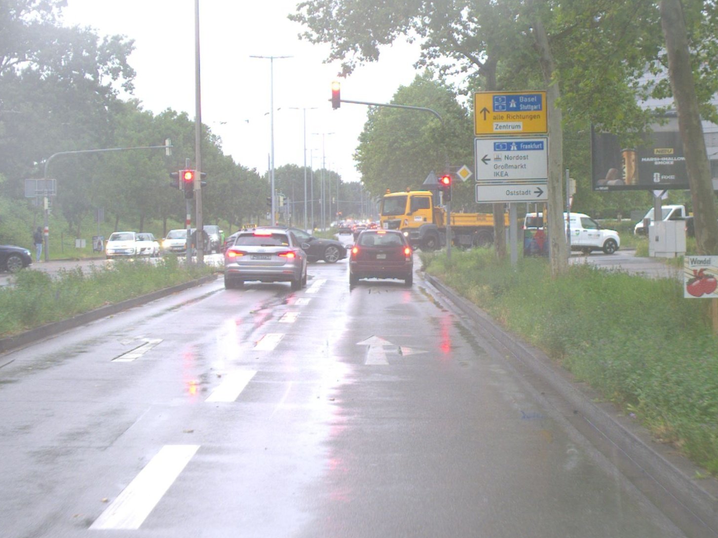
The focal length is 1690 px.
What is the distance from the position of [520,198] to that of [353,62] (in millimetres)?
5682

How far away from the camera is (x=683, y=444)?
10696 mm

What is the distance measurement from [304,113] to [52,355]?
83.9 ft

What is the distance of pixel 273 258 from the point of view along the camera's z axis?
131ft

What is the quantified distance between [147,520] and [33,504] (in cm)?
78

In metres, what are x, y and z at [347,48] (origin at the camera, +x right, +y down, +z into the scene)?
(-0.32, -6.01, 46.37)

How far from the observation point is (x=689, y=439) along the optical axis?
10.7 metres

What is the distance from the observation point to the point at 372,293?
4481 cm

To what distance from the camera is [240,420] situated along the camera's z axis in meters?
13.2

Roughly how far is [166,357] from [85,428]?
628 centimetres

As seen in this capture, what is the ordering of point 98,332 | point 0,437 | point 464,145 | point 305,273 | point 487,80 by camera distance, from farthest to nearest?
point 464,145, point 487,80, point 305,273, point 98,332, point 0,437

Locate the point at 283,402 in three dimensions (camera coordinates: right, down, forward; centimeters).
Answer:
(-67, 117, 1496)

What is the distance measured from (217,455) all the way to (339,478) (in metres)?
1.18

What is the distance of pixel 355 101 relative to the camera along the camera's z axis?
174 feet

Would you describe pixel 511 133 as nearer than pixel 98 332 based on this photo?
No

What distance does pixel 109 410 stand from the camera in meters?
14.0

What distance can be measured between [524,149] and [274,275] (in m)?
8.44

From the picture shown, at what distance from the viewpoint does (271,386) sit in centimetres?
1604

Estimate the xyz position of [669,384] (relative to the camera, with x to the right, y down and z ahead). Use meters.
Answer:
(2.00, 0.74, 10.86)

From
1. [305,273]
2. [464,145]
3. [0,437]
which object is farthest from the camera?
[464,145]

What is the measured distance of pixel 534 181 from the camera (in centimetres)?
4453

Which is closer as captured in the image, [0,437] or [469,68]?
[0,437]

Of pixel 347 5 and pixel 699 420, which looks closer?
pixel 699 420
